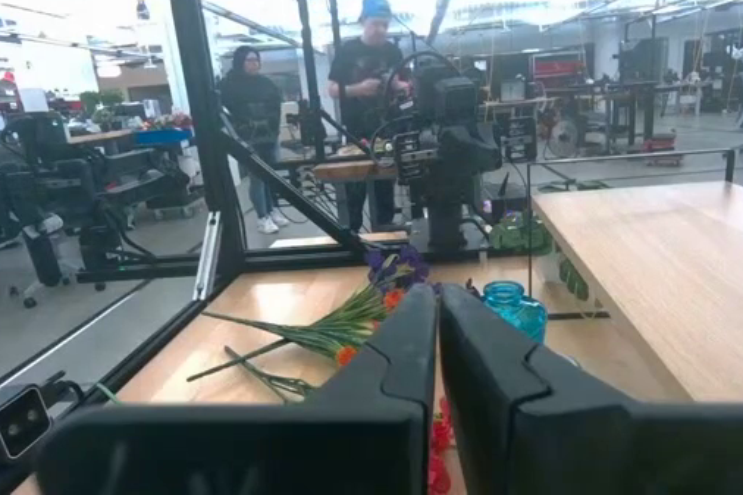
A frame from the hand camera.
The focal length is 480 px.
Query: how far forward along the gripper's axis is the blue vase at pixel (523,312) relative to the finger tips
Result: 23.8 centimetres
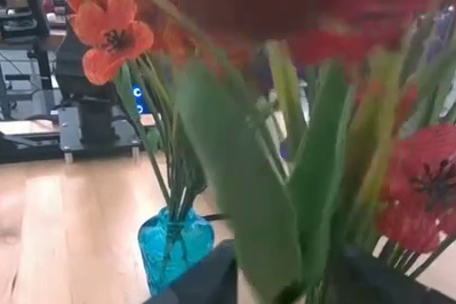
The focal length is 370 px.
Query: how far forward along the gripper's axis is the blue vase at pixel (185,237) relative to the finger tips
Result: 20.3 centimetres
